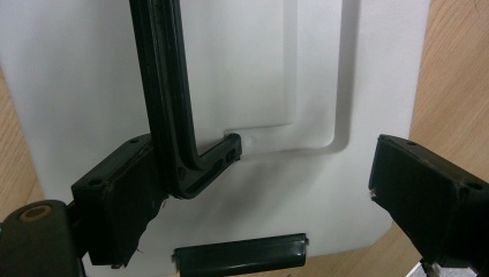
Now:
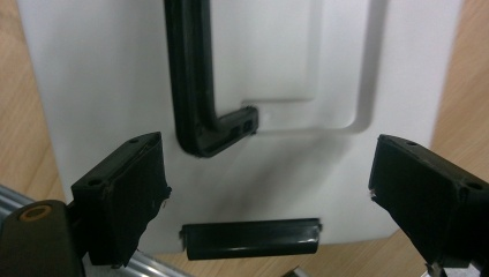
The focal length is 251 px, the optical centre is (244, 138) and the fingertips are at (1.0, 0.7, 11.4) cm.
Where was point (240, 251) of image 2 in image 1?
[232, 269]
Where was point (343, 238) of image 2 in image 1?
[328, 250]
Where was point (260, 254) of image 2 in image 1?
[251, 271]
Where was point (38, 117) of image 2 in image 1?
[24, 151]
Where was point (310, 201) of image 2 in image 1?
[296, 217]
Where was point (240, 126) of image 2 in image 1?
[223, 158]
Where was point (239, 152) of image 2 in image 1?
[225, 179]
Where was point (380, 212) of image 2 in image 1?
[363, 222]
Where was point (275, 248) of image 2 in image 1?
[264, 264]
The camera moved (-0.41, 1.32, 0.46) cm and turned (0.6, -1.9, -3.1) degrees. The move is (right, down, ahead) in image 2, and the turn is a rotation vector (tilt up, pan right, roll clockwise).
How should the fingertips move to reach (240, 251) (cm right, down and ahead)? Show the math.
Same point in image 1: (232, 269)
Lens distortion: small
With the camera's turn undone = (232, 269) rotated by (-0.6, 1.9, 3.1) degrees = (233, 272)
Parallax in y = 272 - 251 = 21 px
Pixels from centre = 272 - 138 = 134 px
Depth = (focal length * move down - pixels from centre * move ahead) / parallax = (251 * 1.32 - 134 * 0.46) / 21 = (331.32 - 61.64) / 21 = 269.68 / 21 = 12.8 cm
Right of the camera = (x - centre x) * depth / focal length = (240 - 244) * 12.8 / 251 = -0.2 cm
Down from the camera = (y - centre y) * depth / focal length = (251 - 138) * 12.8 / 251 = 5.8 cm
From the fingertips = (right, down, depth) - fingertips = (-0.2, 5.8, 12.8) - (1.0, 0.7, 11.4) = (-1.2, 5.1, 1.4) cm
Between the fingers? no
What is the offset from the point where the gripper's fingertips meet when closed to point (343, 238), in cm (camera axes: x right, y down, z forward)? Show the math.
Same point in image 1: (328, 250)
Lens distortion: small
With the camera's turn undone = (328, 250) rotated by (-0.6, 1.9, 3.1) degrees = (331, 259)
Parallax in y = 259 - 238 = 21 px
Pixels from centre = 259 - 138 = 121 px
Depth = (focal length * move down - pixels from centre * move ahead) / parallax = (251 * 1.32 - 121 * 0.46) / 21 = (331.32 - 55.66) / 21 = 275.66 / 21 = 13.1 cm
Right of the camera = (x - centre x) * depth / focal length = (343 - 244) * 13.1 / 251 = 5.2 cm
Down from the camera = (y - centre y) * depth / focal length = (238 - 138) * 13.1 / 251 = 5.2 cm
From the fingertips = (right, down, depth) - fingertips = (5.2, 5.2, 13.1) - (1.0, 0.7, 11.4) = (4.2, 4.5, 1.7) cm
Between the fingers? no
